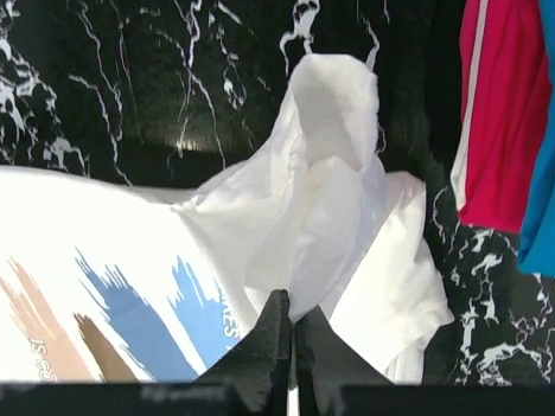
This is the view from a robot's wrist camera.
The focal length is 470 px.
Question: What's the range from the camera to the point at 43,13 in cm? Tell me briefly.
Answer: Roughly 32cm.

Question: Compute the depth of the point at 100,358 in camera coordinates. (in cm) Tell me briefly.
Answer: Somewhere near 40cm.

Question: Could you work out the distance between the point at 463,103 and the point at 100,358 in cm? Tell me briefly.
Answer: Just about 35cm.

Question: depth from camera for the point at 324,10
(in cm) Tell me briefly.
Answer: The point at 324,10 sits about 29cm away.

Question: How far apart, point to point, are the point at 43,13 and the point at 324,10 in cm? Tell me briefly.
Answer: About 19cm.

